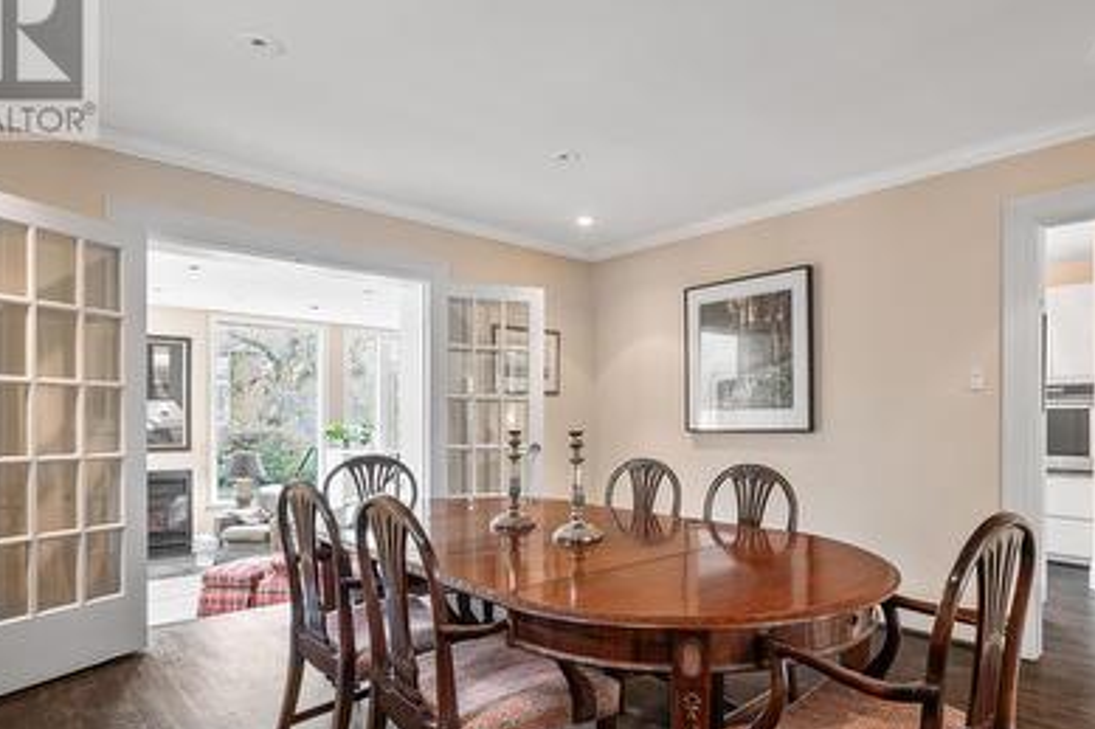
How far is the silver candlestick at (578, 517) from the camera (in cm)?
224.9
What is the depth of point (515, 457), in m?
2.48
